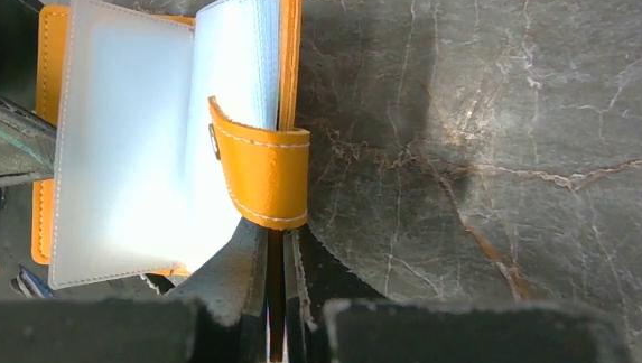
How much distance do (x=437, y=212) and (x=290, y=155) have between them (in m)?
0.058

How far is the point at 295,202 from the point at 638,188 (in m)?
0.081

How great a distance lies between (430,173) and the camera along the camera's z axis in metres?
0.148

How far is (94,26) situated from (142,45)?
17 mm

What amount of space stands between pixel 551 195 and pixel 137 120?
0.131 m

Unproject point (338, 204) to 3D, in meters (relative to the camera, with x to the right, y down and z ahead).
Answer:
(0.006, 0.008, 0.166)

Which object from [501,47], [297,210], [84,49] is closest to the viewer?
[297,210]

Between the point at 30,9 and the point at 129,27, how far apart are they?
7.6 cm

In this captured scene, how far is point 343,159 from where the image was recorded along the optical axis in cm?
16.5

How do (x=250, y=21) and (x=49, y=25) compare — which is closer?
(x=250, y=21)

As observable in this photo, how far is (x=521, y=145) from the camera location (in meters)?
0.133

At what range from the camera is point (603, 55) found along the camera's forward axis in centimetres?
12.2

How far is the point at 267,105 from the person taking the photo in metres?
0.126

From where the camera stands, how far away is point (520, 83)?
0.133 meters

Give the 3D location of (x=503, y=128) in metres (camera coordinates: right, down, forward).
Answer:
(0.050, -0.015, 0.136)

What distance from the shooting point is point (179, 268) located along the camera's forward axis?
18.1 centimetres

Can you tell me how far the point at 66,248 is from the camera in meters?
0.165

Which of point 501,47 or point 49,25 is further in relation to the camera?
point 49,25

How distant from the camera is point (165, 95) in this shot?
168 millimetres

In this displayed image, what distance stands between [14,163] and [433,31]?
14.3 centimetres

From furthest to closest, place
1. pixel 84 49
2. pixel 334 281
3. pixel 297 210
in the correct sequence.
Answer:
pixel 84 49, pixel 297 210, pixel 334 281

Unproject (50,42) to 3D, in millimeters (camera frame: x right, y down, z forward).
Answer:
(-96, -50, 163)

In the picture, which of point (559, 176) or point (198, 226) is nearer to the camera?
point (559, 176)
